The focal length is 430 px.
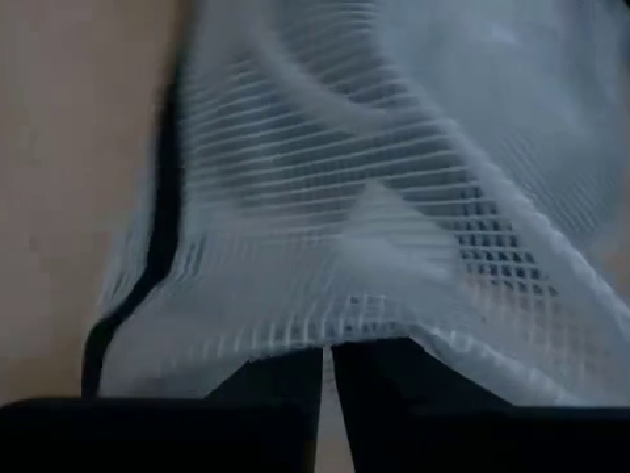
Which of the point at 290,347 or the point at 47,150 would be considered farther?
the point at 47,150

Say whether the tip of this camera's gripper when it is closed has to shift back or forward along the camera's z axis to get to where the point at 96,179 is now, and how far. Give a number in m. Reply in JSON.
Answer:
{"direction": "forward", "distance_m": 0.033}

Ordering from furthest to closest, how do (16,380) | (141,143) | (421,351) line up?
(141,143) > (16,380) > (421,351)

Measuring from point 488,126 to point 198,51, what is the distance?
14.4cm

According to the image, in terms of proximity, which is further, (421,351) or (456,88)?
(456,88)

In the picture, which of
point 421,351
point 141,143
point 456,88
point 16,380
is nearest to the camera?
point 421,351

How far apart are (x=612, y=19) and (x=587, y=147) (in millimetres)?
110

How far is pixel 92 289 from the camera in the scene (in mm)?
134

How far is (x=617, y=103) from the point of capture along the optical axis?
0.914ft

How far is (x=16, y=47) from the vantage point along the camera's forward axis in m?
0.141

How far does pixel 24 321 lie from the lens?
124 mm

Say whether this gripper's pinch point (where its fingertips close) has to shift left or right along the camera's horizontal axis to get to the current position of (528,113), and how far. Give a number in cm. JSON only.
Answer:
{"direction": "right", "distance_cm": 11.1}

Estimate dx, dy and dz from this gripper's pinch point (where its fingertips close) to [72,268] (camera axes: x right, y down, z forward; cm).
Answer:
(-8.2, -0.9, 2.4)

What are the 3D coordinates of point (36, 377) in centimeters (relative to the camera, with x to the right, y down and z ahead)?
(-8.5, 4.3, 12.2)

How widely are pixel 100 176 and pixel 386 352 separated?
12.0cm

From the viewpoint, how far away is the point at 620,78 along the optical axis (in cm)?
28.6

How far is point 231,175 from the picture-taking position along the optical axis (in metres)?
0.158

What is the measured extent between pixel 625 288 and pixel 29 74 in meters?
0.297

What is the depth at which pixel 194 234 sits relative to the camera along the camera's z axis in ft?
0.489

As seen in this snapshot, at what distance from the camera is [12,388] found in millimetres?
119

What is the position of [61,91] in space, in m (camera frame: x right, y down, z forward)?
(-0.091, -0.052, 0.144)

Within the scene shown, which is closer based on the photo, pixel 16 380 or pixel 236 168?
pixel 16 380

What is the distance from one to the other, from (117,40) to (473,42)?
0.583 feet

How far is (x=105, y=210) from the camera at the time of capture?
0.465 feet

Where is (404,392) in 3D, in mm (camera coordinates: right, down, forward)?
(12, 22, 60)

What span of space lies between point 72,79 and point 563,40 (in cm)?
27.1

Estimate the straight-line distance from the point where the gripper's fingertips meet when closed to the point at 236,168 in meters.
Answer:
0.073
